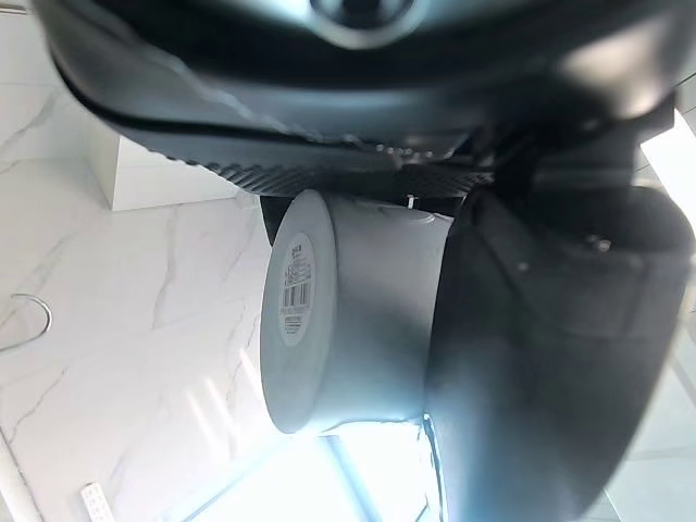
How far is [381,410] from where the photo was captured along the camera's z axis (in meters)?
0.068

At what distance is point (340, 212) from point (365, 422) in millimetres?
49

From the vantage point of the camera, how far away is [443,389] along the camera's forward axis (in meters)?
0.062

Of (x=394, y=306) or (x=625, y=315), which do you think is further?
(x=394, y=306)

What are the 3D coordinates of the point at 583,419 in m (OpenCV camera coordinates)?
(0.030, 0.019, 0.045)

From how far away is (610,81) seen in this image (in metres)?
0.037

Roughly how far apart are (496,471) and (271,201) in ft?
0.319

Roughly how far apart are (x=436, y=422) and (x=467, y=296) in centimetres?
2.6

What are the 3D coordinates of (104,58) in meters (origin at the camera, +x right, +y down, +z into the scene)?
(-0.031, -0.026, 0.038)

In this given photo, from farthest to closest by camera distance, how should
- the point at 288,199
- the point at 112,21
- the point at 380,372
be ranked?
1. the point at 288,199
2. the point at 380,372
3. the point at 112,21

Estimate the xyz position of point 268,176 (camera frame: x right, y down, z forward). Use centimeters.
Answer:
(-2.1, -2.3, 7.3)

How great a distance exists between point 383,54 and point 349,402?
0.199 ft

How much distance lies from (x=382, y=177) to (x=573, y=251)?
46 mm

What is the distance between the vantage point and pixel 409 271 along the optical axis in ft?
0.238

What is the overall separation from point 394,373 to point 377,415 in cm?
1.0

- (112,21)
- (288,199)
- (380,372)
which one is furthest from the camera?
(288,199)

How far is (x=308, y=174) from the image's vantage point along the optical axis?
2.77 inches

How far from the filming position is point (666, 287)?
3.6 centimetres

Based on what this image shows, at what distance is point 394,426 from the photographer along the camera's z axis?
0.263 ft

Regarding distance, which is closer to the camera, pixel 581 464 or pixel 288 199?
pixel 581 464

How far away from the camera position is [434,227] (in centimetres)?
8.2

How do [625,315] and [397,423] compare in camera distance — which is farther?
[397,423]

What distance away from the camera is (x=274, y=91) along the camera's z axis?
4.0cm
